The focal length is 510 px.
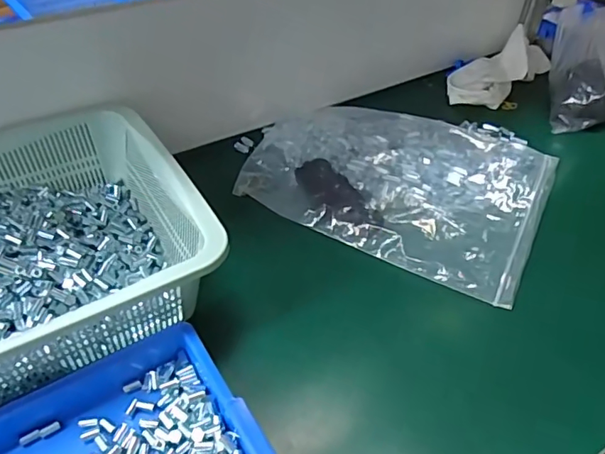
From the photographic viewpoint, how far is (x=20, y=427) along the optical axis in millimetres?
452

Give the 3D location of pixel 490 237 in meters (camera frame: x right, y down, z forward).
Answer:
(0.237, 0.013, 0.646)

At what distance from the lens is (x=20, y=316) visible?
0.48m

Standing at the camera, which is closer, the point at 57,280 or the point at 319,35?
the point at 57,280

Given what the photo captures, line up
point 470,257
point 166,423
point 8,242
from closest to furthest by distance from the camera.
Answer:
point 166,423 < point 8,242 < point 470,257

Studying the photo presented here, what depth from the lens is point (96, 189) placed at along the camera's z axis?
2.219ft

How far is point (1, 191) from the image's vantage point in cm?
62.0

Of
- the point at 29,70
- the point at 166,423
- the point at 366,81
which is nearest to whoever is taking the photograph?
the point at 166,423

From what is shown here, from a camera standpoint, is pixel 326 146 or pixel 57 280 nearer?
pixel 57 280

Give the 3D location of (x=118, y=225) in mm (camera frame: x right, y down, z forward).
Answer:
(-227, -1, 630)

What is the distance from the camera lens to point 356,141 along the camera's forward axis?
2.560 ft

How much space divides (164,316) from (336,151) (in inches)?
14.42

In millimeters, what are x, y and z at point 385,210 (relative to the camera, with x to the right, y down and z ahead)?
(109, -22, 677)

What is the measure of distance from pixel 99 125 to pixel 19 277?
0.777 ft

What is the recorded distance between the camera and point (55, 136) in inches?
25.15

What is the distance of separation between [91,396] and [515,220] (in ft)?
1.73

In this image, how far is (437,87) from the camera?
3.135ft

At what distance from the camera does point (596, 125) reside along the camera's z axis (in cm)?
84.9

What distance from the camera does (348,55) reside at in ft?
2.94

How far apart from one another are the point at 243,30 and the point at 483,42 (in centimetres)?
50.0

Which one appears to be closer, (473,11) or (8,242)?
(8,242)

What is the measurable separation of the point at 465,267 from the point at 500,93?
43.7 cm

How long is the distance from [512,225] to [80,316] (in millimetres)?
511
